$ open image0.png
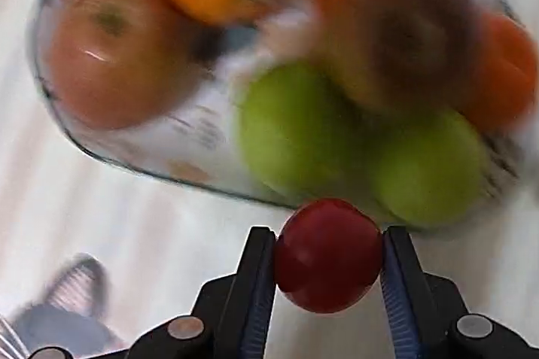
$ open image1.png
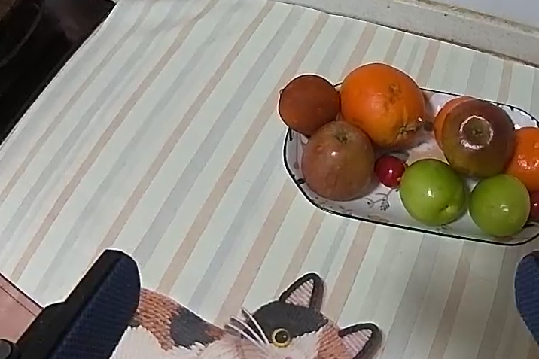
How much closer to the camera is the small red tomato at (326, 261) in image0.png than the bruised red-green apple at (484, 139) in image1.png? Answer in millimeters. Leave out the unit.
237

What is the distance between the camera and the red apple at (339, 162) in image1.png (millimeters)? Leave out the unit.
375

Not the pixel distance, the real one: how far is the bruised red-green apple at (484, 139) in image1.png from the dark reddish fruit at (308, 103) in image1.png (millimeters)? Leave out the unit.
154

